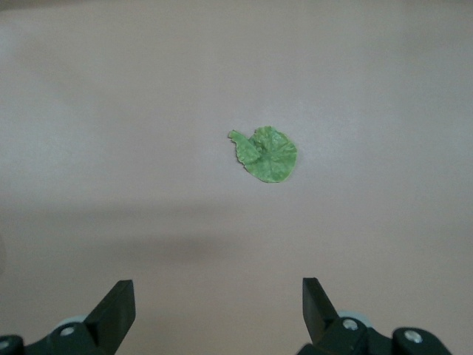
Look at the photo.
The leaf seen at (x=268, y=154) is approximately 0.119 m in width.
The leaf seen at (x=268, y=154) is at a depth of 0.580 m.
